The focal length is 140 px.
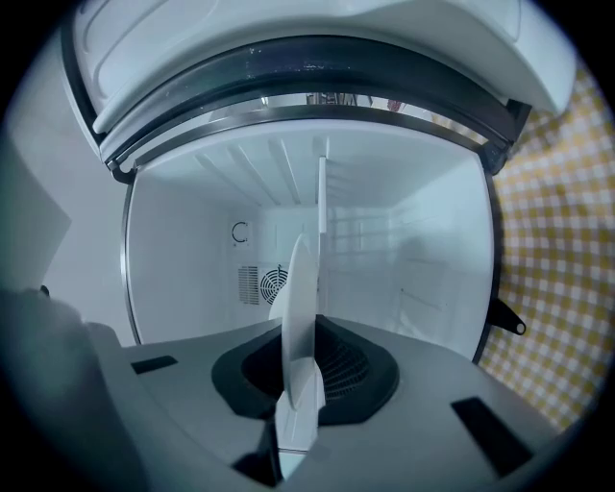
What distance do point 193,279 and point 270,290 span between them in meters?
0.15

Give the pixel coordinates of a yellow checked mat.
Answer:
(557, 251)

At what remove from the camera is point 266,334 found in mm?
73

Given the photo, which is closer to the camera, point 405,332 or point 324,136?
point 324,136

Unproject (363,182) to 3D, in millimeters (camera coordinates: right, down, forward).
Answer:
(77, -85, 180)

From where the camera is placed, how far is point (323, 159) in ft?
0.43

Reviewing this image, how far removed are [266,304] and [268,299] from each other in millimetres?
13

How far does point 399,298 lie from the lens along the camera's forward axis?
10.21 inches

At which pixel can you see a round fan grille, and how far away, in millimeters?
(273,283), 298 millimeters

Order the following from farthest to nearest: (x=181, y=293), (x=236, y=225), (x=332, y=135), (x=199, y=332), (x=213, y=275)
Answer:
(x=236, y=225), (x=213, y=275), (x=199, y=332), (x=181, y=293), (x=332, y=135)

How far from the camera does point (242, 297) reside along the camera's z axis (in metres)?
0.31

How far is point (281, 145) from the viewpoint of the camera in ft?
0.38

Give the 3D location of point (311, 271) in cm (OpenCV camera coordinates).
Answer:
(0.4, 2.0, 10.8)

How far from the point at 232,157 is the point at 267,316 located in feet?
1.00

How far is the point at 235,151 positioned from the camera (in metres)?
0.12

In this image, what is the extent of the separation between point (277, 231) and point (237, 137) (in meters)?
0.21

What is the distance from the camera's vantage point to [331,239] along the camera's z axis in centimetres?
29.6

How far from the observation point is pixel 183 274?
0.636 ft

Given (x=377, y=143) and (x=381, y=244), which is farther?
(x=381, y=244)
